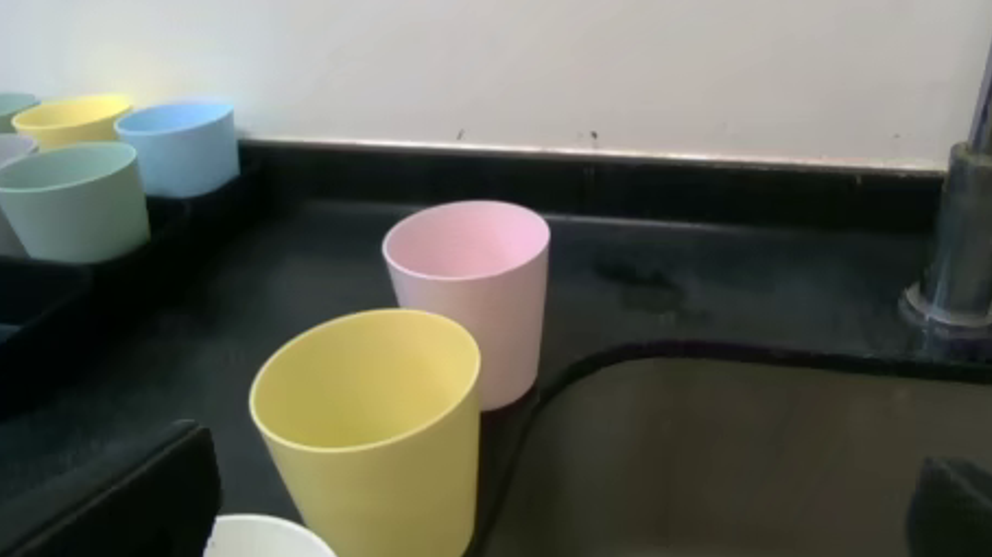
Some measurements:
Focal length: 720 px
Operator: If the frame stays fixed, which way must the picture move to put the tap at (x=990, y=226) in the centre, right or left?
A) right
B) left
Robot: B) left
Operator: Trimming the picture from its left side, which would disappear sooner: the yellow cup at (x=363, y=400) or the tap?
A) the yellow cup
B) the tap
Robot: A) the yellow cup
